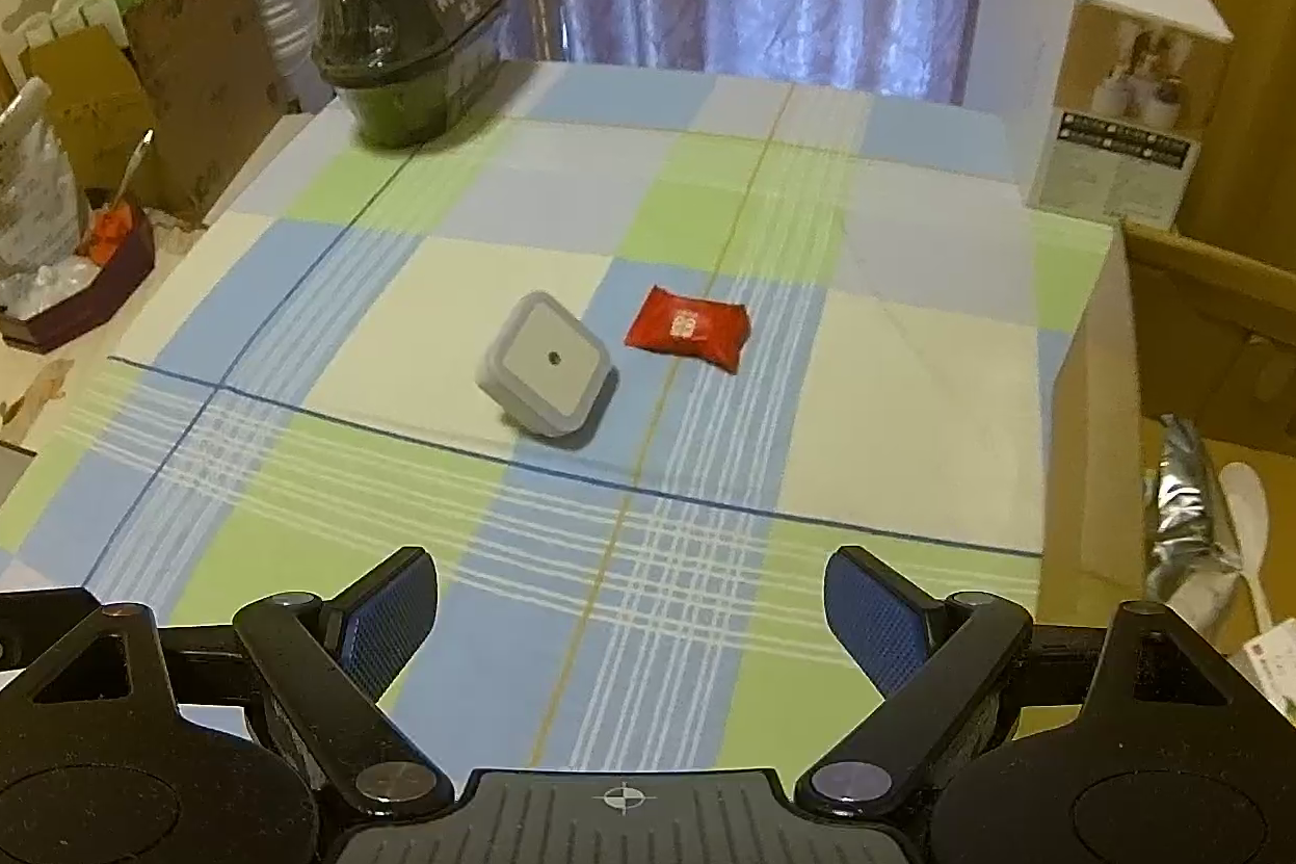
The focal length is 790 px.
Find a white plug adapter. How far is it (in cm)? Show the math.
Location: (550, 375)
Edges: (510, 424), (581, 322)
Span in the image = sqrt((581 - 510)^2 + (424 - 322)^2) = 124 px
Actual span ≈ 6.9 cm
Depth = focal length * actual span / span in the image = 790 * 6.9 / 124 = 44.0 cm
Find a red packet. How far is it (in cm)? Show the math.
Location: (688, 329)
Edges: (637, 313), (745, 342)
Span in the image = sqrt((745 - 637)^2 + (342 - 313)^2) = 112 px
Actual span ≈ 6.9 cm
Depth = focal length * actual span / span in the image = 790 * 6.9 / 112 = 48.7 cm
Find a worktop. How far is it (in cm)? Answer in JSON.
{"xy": [917, 381], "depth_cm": 44.1}
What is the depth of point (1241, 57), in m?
0.506
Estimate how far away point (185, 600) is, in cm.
37.1
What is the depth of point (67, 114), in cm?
101.5
